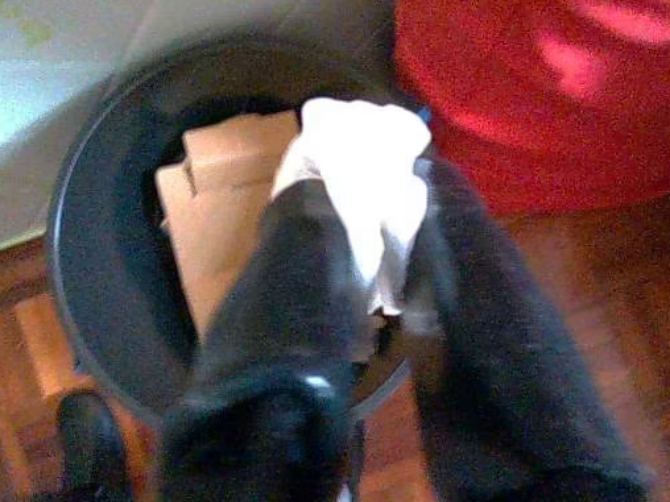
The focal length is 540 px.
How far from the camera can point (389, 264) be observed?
8.4 cm

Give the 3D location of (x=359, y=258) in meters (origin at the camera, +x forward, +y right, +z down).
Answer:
(0.076, 0.004, 0.001)

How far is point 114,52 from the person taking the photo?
41.0cm

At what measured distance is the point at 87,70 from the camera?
16.53 inches

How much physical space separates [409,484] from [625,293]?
0.364m

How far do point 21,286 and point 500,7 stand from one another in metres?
0.685

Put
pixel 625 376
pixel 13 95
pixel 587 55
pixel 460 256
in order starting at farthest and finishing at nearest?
pixel 625 376 > pixel 13 95 > pixel 587 55 > pixel 460 256

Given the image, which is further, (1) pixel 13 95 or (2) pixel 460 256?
(1) pixel 13 95

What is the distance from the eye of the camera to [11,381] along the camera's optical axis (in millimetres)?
730

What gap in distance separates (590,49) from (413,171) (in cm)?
25.7

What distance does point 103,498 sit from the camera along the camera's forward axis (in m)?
0.654

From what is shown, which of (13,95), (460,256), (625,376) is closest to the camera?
(460,256)

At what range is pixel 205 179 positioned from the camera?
1.671ft

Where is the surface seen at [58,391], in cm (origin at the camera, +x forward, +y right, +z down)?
(72.3, -35.6, 18.2)

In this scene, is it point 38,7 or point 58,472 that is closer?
point 38,7

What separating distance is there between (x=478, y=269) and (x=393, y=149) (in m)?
0.022

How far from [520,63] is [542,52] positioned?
18mm

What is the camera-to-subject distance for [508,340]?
2.35 inches

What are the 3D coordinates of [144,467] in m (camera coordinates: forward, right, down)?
(0.676, -0.230, 0.262)

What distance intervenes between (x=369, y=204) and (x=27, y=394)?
79.2 cm

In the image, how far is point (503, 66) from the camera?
0.315 meters

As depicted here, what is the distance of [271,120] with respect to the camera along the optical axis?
1.686ft

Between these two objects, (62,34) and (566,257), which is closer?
(62,34)
